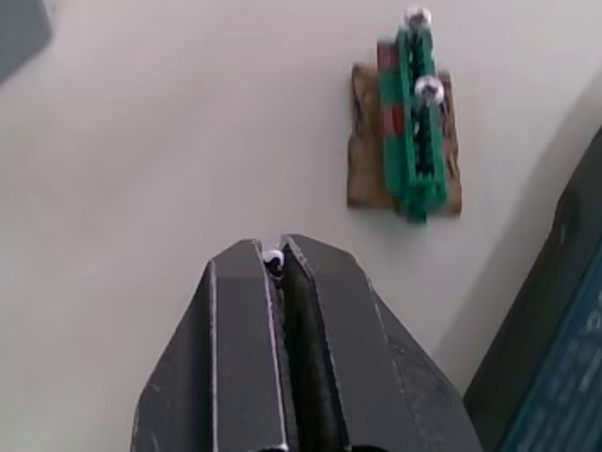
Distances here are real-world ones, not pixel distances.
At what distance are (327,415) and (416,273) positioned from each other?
0.289 feet

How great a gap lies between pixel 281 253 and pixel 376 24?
0.317 ft

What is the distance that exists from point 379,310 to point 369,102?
0.092 m

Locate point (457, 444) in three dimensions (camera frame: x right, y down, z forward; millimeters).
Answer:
(14, 20, 63)

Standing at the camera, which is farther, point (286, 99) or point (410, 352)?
point (286, 99)

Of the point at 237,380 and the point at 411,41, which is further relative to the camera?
the point at 411,41

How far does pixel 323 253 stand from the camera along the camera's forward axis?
96 millimetres

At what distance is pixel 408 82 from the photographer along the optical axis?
15.4 centimetres

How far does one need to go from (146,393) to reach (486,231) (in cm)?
10.6

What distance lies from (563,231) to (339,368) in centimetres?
8.4

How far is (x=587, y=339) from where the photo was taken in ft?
0.384

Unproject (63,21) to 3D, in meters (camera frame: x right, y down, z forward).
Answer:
(-0.063, -0.054, 0.169)

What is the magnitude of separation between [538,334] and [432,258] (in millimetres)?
35

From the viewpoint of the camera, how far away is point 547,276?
129mm

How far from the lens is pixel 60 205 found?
149 mm

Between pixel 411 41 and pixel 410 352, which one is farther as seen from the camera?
pixel 411 41

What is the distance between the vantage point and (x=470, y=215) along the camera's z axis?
156 millimetres

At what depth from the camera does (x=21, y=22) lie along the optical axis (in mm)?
153

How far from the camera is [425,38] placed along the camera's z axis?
0.159 m

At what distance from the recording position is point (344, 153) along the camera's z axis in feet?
0.525

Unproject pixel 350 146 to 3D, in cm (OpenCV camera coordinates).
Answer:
(1.2, -1.9, 16.0)
